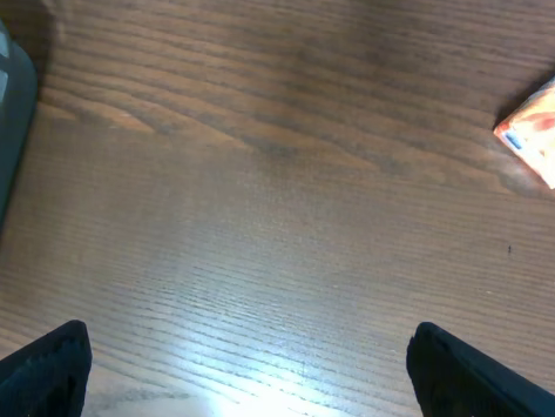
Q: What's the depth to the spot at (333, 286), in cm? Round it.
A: Roughly 27 cm
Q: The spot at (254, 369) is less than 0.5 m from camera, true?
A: Yep
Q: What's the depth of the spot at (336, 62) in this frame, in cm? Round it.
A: Roughly 27 cm
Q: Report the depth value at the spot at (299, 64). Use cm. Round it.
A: Roughly 27 cm
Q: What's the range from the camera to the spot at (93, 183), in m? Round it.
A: Roughly 0.28 m
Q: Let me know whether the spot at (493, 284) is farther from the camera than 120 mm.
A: Yep
